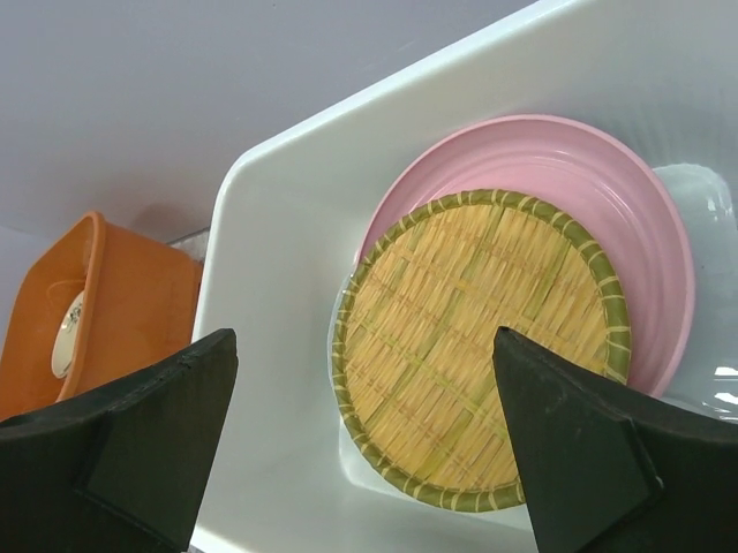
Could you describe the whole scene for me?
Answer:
The view looks down into a white plastic bin holding a round woven tray that overlaps a pink plate, with some clear or pale items around them. An orange container stands outside the bin on the left. Two dark gripper fingers reach in from the bottom of the view.
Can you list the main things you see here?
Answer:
White bin, round woven tray, pink plate, orange container, dark gripper fingers
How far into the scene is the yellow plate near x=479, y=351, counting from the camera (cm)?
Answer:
The camera sees the yellow plate near x=479, y=351 at a depth of 25.6 cm.
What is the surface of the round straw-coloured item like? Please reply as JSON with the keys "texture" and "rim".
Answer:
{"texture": "woven strips", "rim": "green band wrapped with lighter strips"}
